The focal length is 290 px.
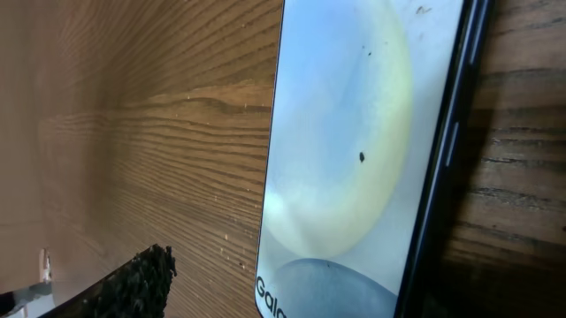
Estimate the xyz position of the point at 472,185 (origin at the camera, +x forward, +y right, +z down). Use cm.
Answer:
(8.1, 5.5, 0.8)

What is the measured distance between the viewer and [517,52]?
72 millimetres

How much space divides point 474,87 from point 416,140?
2.1cm

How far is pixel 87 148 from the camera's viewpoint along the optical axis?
1.144ft

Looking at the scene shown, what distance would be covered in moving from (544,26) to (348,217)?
0.230 feet

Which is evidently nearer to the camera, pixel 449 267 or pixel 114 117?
pixel 449 267

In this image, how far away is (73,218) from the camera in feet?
1.412

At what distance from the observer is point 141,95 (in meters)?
0.229

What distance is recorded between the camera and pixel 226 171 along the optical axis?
15.8 cm

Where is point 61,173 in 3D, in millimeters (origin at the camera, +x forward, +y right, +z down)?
(468, -361, 26)

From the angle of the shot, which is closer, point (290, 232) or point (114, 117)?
point (290, 232)

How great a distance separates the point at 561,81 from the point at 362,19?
5.2cm

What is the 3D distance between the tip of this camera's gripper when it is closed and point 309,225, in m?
0.019

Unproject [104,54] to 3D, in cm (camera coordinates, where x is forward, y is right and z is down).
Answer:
(28.1, -17.4, -10.3)

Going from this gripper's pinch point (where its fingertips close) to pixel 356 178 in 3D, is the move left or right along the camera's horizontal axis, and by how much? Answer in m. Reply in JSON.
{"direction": "right", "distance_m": 0.024}

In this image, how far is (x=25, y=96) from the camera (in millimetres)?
620

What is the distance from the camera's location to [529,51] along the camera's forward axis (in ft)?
0.232

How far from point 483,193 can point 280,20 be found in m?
0.100

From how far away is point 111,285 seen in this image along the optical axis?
0.065 m

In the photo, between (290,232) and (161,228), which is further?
(161,228)

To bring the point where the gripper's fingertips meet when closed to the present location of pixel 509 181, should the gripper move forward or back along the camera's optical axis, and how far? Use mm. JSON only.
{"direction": "back", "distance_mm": 20}

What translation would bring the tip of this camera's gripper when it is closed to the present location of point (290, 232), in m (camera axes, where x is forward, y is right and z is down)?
(0.020, 0.004, -0.005)

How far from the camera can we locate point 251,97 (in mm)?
140

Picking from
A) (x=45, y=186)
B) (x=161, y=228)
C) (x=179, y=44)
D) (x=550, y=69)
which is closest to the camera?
(x=550, y=69)

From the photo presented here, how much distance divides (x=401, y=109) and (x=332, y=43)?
0.033m

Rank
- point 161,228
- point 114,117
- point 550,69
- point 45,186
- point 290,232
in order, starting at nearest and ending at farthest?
1. point 550,69
2. point 290,232
3. point 161,228
4. point 114,117
5. point 45,186

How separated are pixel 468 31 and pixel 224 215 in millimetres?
137
